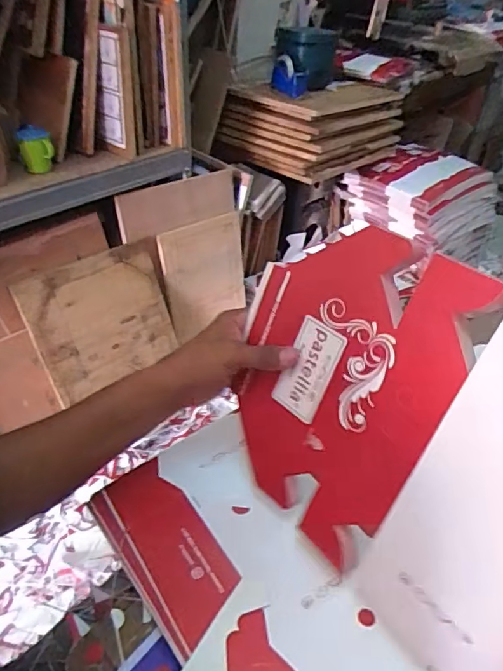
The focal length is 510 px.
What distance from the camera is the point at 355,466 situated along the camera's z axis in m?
0.420

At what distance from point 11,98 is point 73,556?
1.160m

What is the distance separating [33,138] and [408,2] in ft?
5.969

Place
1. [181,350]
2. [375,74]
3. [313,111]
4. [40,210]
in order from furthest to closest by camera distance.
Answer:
1. [375,74]
2. [313,111]
3. [40,210]
4. [181,350]

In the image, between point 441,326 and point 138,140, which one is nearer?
point 441,326

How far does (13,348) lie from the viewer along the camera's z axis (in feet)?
4.417

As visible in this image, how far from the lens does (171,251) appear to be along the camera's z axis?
1608 millimetres

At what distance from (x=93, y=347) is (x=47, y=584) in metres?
0.612

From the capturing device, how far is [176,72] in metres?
1.369

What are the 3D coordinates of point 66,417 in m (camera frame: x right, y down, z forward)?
(-0.180, 0.079, 0.490)

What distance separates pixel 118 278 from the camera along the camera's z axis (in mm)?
1481

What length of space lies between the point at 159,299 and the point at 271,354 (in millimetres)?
1159

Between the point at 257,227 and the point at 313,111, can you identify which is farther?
the point at 257,227

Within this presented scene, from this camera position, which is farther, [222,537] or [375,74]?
[375,74]

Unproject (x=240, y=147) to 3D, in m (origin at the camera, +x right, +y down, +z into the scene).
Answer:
(-0.042, -0.710, 1.904)

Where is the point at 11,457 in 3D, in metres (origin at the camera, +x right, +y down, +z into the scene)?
(-0.229, 0.117, 0.482)

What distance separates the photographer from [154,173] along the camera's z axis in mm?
1501

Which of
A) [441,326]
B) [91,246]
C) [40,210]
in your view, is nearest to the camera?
[441,326]

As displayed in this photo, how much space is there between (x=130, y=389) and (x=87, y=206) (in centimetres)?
106.7

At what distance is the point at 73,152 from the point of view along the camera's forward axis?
1.408m

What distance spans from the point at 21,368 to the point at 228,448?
3.218 ft

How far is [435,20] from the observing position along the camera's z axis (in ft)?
7.676

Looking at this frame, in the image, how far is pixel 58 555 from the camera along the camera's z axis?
125.2cm
